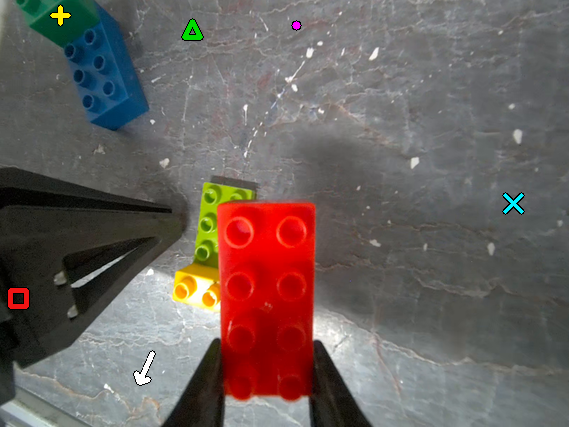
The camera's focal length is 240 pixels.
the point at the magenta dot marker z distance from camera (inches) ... 5.5
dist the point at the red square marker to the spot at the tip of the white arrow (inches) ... 4.6
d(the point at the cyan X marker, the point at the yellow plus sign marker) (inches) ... 10.2
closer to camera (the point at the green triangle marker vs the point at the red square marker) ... point at the red square marker
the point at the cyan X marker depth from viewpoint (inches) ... 5.1
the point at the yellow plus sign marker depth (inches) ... 4.9
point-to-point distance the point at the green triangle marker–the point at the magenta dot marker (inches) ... 2.6
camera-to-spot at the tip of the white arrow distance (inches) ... 6.4
